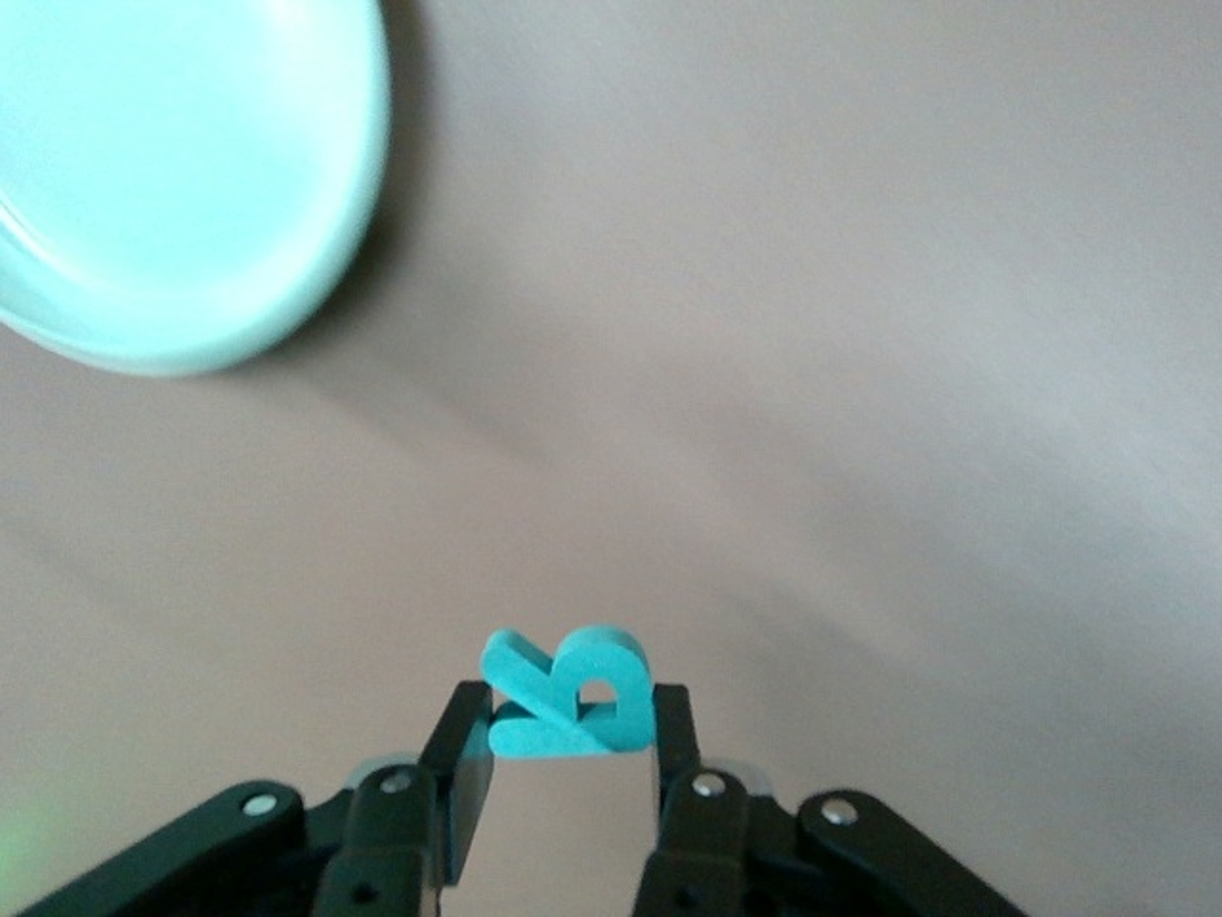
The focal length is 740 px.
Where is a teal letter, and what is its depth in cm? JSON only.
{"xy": [568, 692], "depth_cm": 14.8}
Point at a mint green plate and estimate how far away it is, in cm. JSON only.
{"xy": [182, 174], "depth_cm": 26.0}
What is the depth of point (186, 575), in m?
0.32
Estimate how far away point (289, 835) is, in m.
0.11
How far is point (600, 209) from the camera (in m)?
0.25
